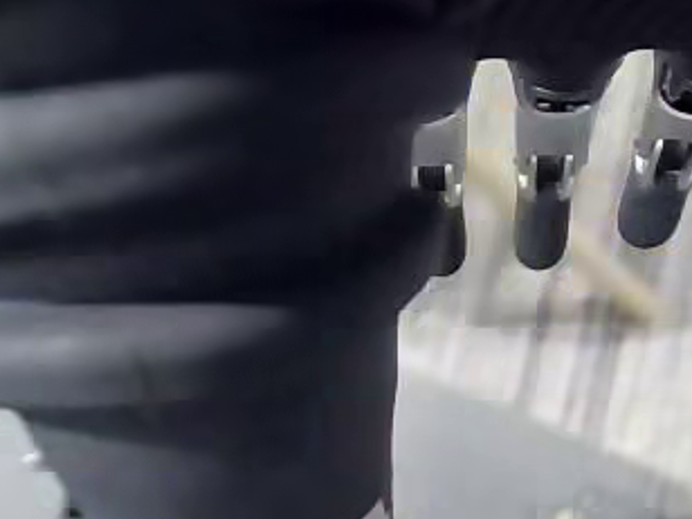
How much farther away does point 531,41 sit than point 1,115 in centimeters? Format: JSON
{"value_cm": 2.8}
How much farther away does point 614,266 sit than point 46,10 in centimeters? Format: JSON
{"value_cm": 56.2}
How far back from the lens is point 324,470 in centimeters? Format: JSON
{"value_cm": 6.1}
In this picture, how far from the camera is point 131,192 in centimeters? Format: JSON
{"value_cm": 5.1}
Is the separation between point 88,490 and the camera under 9 cm? Format: JSON
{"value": true}
